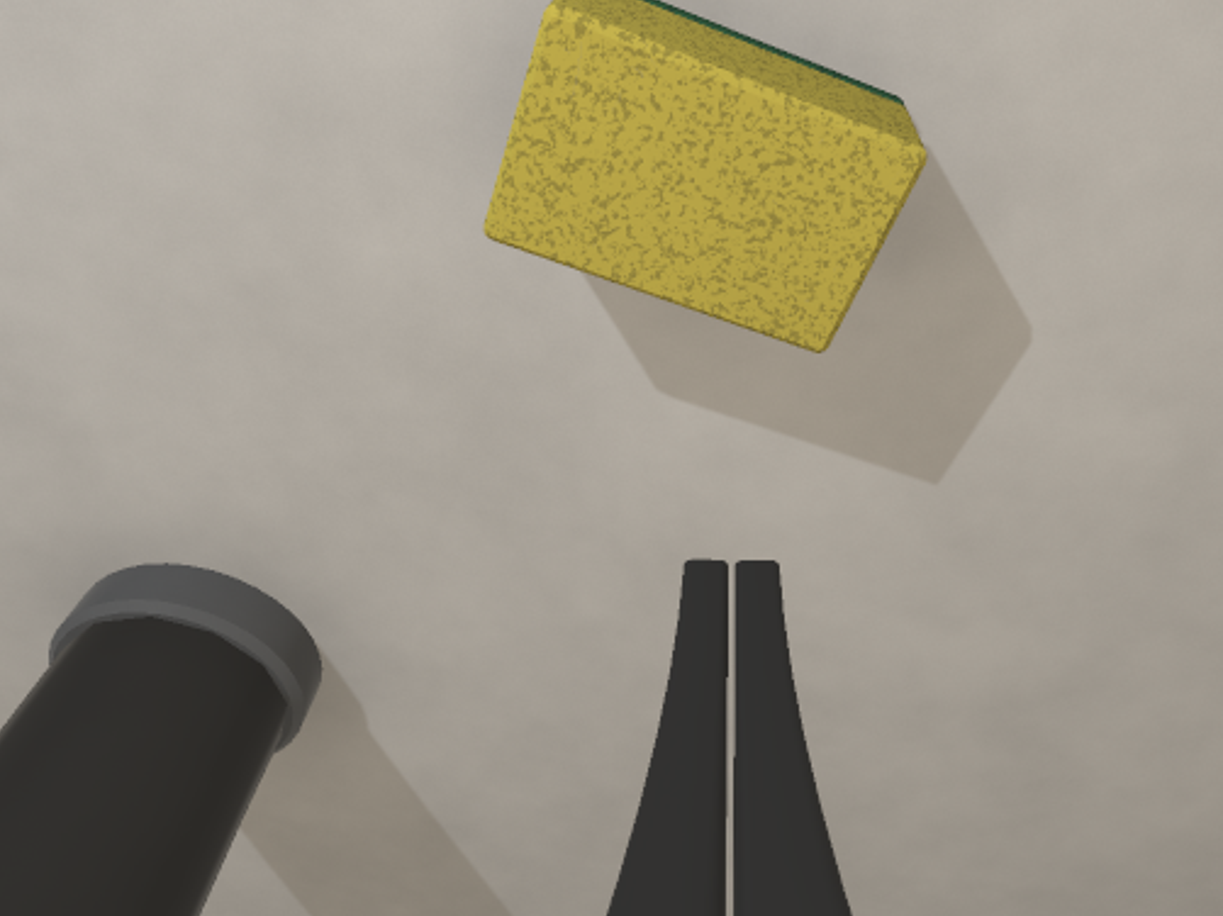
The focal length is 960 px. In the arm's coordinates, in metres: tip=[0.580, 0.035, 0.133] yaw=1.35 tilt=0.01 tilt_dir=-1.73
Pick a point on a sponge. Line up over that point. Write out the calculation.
Sponge: at (700, 164)
Going straight down, the gripper lands at: (739, 189)
Gap right in the picture ≈ -0.009 m
Gap up in the picture ≈ 0.006 m
Picture right, in the arm's axes = (cos(yaw), sin(yaw)) = (cos(1.35), sin(1.35)) = (0.219, 0.976)
Picture up, in the arm's axes = (-sin(yaw), cos(yaw)) = (-0.976, 0.219)
Move = gap right × picture right + gap up × picture up = -0.009 × (0.219, 0.976) + 0.006 × (-0.976, 0.219) = (-0.008, -0.007) m
Target = tip + move = (0.580, 0.035) + (-0.008, -0.007) = (0.572, 0.028) m
Distance to move = √((-0.008)² + (-0.007)²) = 0.011 m
Lined up already (within 0.02 m)? 0.011 < 0.02, so yes
